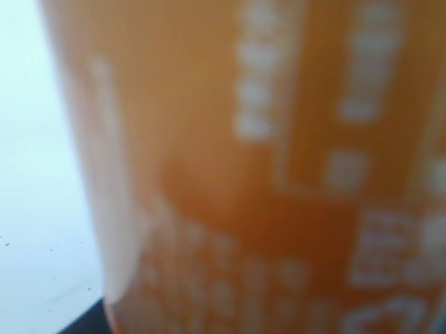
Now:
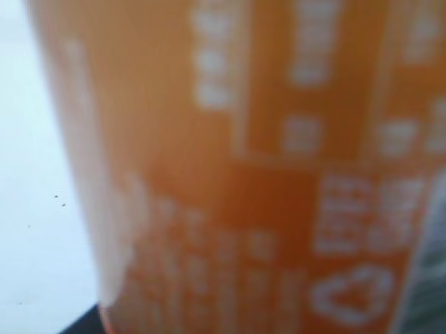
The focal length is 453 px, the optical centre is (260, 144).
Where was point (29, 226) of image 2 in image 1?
out of view
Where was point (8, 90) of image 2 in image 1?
out of view
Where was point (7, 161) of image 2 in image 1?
out of view
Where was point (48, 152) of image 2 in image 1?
out of view
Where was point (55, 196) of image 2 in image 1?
out of view
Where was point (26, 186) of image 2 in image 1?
out of view
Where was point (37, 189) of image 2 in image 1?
out of view
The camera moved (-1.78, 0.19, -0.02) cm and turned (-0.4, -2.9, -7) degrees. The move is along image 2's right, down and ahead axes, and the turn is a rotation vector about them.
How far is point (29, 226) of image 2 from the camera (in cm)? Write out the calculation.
In image 1: out of view, so can't triangulate
Depth ≈ 21.8 cm
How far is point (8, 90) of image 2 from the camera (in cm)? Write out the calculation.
In image 1: out of view, so can't triangulate
Depth ≈ 32.6 cm
